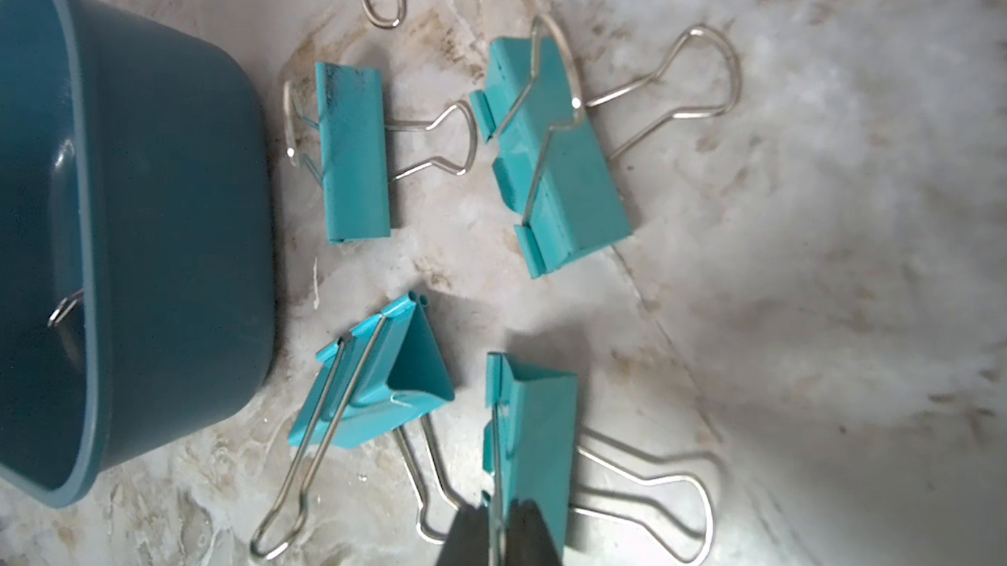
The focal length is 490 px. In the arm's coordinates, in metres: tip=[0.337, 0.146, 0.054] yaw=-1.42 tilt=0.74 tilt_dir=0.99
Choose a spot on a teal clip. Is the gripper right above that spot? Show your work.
Teal clip: at (536, 441)
Going straight down, the gripper lands at: (576, 466)
Error right in the image ~ -0.006 m
Error up in the image ~ 0.007 m
Image right, in the arm's axes = (cos(yaw), sin(yaw)) = (cos(-1.42), sin(-1.42)) = (0.150, -0.989)
Image up, in the arm's axes = (-sin(yaw), cos(yaw)) = (0.989, 0.150)
Move = error right * image right + error up * image up = -0.006 * (0.150, -0.989) + 0.007 * (0.989, 0.150) = (0.006, 0.007) m
Target = tip + move = (0.337, 0.146) + (0.006, 0.007) = (0.343, 0.153) m
Distance to move = sqrt(0.006**2 + 0.007**2) = 0.009 m
Lined up (within 0.02 m)? 0.009 < 0.02, so yes
